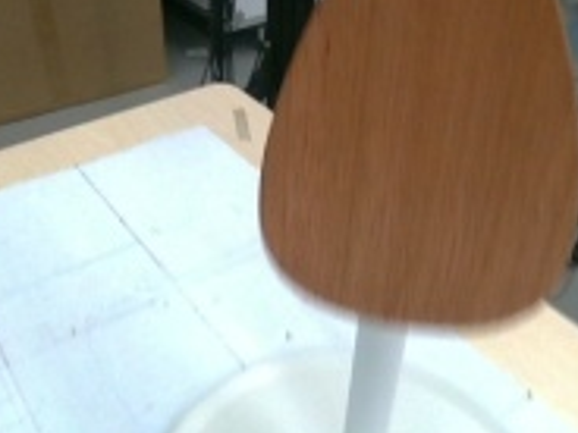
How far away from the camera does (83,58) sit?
1.935 meters

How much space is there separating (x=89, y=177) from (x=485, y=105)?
0.494 metres

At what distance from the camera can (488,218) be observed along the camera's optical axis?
170 millimetres

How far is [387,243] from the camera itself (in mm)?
179

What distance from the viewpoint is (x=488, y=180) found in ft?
0.540

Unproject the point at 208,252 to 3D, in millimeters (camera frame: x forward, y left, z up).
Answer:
(518, 62, -27)

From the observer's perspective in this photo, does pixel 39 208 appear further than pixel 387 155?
Yes

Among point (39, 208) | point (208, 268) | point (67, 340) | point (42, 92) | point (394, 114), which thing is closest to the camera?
point (394, 114)

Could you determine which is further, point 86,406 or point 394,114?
point 86,406

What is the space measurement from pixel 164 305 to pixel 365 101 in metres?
0.342

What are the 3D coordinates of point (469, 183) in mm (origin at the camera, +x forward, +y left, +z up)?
(166, -42, 8)

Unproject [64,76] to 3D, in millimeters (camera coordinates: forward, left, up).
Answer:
(1934, 658, 410)

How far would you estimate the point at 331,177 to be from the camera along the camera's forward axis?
0.559 ft

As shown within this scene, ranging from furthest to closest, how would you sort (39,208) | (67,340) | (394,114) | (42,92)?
1. (42,92)
2. (39,208)
3. (67,340)
4. (394,114)

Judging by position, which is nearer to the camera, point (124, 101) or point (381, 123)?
point (381, 123)

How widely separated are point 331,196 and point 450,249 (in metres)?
0.033

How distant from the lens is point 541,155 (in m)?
0.159

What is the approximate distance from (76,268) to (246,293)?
130mm

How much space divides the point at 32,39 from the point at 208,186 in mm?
1465

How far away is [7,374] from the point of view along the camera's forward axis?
0.419 m

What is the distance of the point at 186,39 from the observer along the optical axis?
238.6 cm

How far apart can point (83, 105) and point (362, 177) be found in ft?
6.503

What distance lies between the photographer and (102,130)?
688 mm
